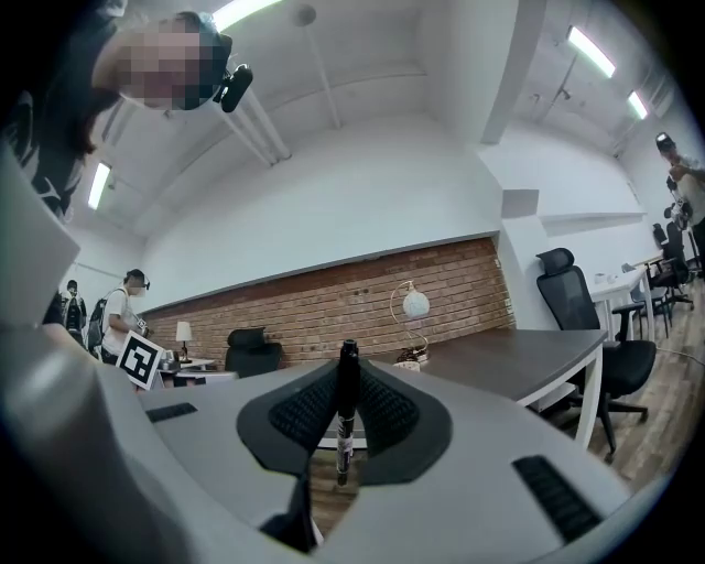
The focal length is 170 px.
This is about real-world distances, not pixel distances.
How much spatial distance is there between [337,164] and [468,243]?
4.407 feet

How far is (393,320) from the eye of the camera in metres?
1.105

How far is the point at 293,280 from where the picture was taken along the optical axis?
132.8 centimetres

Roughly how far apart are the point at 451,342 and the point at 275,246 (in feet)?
4.815

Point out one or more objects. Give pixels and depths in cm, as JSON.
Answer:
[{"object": "black marker", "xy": [346, 410], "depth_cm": 10.0}]

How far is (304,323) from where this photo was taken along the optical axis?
122.3 cm

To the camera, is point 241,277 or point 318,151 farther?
point 318,151

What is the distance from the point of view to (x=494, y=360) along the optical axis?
1.509 ft

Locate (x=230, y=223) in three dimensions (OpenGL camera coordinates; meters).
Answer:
(-1.296, 0.590, -1.493)

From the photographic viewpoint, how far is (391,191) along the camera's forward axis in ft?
3.940

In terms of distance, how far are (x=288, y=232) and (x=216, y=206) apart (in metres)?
1.343

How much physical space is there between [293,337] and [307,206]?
1081mm

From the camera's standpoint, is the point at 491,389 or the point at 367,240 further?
the point at 367,240

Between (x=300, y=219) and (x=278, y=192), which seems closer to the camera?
(x=300, y=219)

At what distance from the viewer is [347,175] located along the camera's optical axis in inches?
52.21

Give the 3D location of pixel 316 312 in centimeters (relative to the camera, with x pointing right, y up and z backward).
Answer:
(-27.0, -25.8, -122.6)

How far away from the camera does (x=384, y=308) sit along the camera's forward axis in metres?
1.135

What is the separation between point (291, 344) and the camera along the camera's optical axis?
1201 mm
